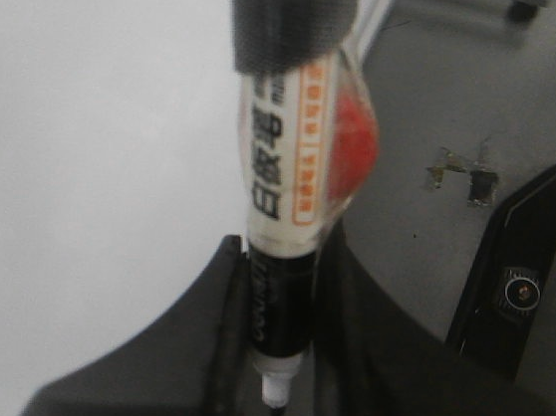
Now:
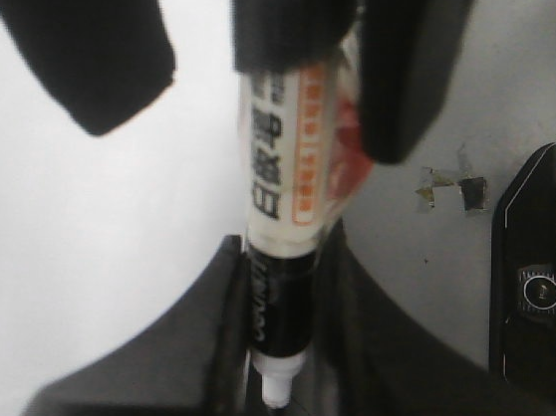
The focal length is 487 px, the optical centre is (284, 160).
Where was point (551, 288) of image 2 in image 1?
[533, 291]
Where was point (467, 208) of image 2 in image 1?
[471, 198]
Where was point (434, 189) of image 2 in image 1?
[445, 171]
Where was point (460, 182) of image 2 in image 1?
[473, 172]
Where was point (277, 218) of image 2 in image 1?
moved
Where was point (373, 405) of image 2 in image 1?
on the gripper
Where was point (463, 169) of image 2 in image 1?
[480, 161]
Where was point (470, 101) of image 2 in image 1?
[509, 97]
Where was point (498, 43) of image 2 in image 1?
[555, 48]
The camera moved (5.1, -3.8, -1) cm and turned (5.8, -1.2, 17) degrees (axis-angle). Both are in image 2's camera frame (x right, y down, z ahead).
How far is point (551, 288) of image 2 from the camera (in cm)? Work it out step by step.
In image 1: (533, 291)
Lens distortion: small
Corrected for the turn = (533, 291) rotated by (-5.8, 1.2, -17) degrees = (588, 262)
Shift in x = 588 − 551 = 37 px
Pixels from centre = 588 − 284 = 304 px
Depth = (focal length × move right − pixels from centre × move ahead) / shift = (487 × 5.1 − 304 × (-1)) / 37 = (2483.7 − (-304)) / 37 = 2787.7 / 37 = 75.3 cm
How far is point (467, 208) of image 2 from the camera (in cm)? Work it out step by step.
In image 1: (471, 198)
Lens distortion: small
Corrected for the turn = (471, 198) rotated by (-5.8, 1.2, -17) degrees = (494, 189)
Shift in x = 494 − 467 = 27 px
Pixels from centre = 494 − 284 = 210 px
Depth = (focal length × move right − pixels from centre × move ahead) / shift = (487 × 5.1 − 210 × (-1)) / 27 = (2483.7 − (-210)) / 27 = 2693.7 / 27 = 99.8 cm
